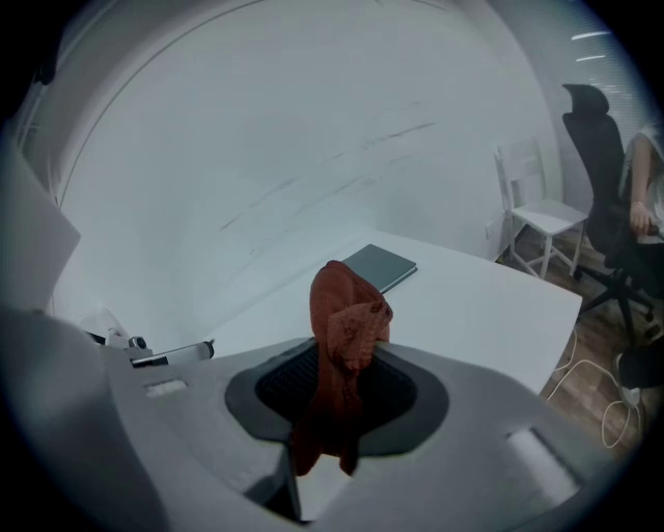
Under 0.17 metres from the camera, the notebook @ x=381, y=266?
No
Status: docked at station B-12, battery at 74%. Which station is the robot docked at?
Station B-12.
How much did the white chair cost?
I can't tell the chair's price from a photo.
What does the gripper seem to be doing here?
Picking up or moving a cloth.
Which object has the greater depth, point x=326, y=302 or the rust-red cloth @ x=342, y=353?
point x=326, y=302
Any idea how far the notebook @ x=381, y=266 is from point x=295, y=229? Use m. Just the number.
0.360
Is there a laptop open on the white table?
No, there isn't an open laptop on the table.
